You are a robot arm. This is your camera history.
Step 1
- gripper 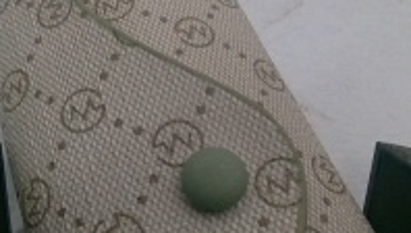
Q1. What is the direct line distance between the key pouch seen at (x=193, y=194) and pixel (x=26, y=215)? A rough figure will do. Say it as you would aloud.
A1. thirty-one millimetres

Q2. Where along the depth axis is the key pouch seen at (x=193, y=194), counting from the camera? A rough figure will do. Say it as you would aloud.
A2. sixty-seven millimetres

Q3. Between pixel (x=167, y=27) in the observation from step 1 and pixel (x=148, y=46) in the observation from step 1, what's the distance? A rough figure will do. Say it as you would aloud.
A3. ten millimetres

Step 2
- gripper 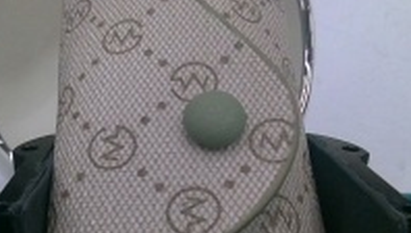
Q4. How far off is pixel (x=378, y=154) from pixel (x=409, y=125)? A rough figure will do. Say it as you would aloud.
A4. twenty-five millimetres

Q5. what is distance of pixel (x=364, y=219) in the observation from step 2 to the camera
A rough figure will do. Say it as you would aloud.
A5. eighty-three millimetres

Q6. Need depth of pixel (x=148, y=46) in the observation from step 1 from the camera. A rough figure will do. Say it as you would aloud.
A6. eighty-four millimetres

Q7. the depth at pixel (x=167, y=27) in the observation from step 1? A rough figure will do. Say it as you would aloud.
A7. ninety-two millimetres

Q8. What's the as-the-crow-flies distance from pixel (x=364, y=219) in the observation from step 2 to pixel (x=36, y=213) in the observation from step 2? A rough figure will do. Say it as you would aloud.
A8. fifty-eight millimetres

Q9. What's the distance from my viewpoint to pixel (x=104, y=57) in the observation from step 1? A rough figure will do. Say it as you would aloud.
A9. eighty-two millimetres

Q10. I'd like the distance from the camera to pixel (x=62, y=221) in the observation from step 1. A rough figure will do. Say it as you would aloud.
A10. sixty-nine millimetres

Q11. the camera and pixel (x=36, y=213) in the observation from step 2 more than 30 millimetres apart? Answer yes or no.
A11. yes

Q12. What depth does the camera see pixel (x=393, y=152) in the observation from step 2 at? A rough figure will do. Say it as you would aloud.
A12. two hundred forty-four millimetres

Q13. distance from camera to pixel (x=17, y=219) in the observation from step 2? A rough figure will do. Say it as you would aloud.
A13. sixty-seven millimetres

